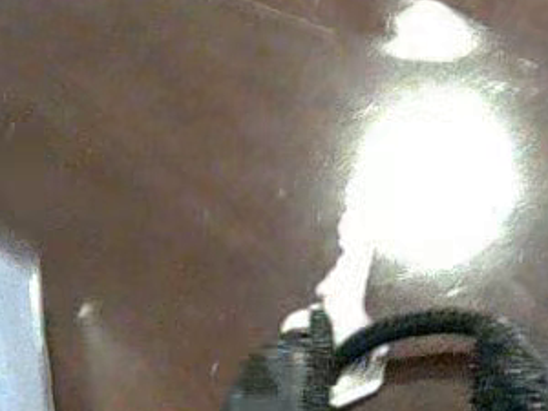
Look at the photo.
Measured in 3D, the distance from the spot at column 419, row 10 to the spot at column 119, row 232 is 79 millimetres.
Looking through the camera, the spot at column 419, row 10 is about 161 millimetres away.
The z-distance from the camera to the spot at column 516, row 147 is 146 millimetres.
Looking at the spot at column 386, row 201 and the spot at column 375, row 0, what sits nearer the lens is the spot at column 386, row 201.
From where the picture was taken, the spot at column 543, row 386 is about 84 millimetres away.
